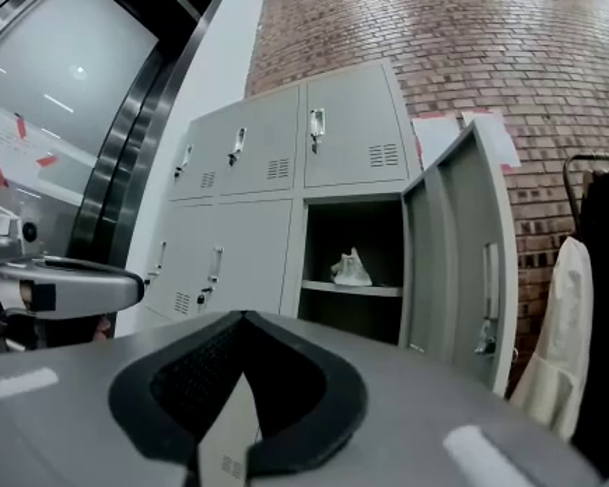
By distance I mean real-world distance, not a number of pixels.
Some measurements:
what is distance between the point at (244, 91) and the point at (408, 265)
157.7 centimetres
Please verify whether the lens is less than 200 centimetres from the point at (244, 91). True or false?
True
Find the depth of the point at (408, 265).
44.9 centimetres
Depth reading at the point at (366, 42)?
104.4 centimetres
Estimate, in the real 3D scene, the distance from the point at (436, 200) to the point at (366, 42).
142.1 centimetres
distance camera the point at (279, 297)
52.5 centimetres
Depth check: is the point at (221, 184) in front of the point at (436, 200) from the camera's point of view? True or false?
False
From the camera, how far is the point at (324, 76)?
60.6 centimetres
